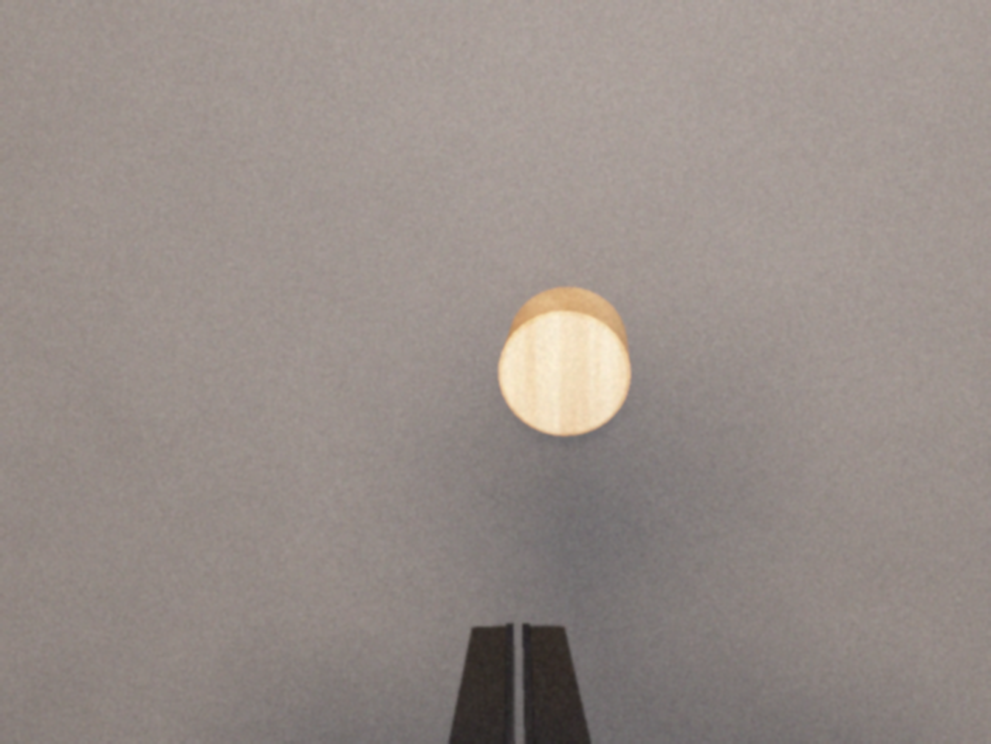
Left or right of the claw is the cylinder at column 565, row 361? Right
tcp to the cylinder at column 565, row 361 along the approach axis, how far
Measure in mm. 112 millimetres
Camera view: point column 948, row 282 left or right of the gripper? Right
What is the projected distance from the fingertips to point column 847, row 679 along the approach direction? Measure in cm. 13.3 centimetres
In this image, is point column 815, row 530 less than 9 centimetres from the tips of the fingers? No
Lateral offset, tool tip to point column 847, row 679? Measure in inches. Right by 3.8 inches
